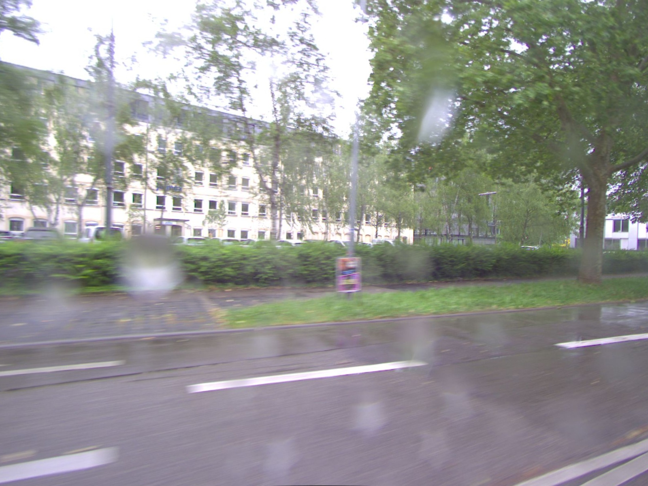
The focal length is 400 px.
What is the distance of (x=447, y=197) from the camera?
43.3 m

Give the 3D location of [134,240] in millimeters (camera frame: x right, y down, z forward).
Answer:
(-5747, -72, 12093)

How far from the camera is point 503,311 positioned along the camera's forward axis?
11.3 m

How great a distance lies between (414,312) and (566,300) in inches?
254

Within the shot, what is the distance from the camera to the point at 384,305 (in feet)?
31.9

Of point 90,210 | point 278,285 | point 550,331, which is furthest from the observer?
point 90,210

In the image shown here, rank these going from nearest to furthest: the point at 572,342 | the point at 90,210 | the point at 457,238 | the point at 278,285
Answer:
the point at 572,342, the point at 278,285, the point at 457,238, the point at 90,210

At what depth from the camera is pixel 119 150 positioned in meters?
20.9

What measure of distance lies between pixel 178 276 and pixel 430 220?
3427 centimetres

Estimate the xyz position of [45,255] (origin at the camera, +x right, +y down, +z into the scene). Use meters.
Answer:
(-7.49, 0.33, 10.70)

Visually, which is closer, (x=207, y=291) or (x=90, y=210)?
(x=207, y=291)

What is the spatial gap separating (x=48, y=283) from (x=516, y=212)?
49.7m

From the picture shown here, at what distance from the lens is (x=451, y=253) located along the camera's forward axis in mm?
19402

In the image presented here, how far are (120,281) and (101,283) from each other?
498 millimetres

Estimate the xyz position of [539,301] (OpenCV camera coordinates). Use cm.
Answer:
(652, 171, 1210)

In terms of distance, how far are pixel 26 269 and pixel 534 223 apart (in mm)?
55980

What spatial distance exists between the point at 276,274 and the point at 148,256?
13.8 ft

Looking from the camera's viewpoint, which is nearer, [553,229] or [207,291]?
[207,291]

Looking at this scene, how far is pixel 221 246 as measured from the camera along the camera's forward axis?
13.4 m

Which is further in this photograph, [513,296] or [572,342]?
[513,296]

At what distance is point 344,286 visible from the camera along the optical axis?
10329mm

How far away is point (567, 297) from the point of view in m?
13.2

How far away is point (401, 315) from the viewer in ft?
30.6
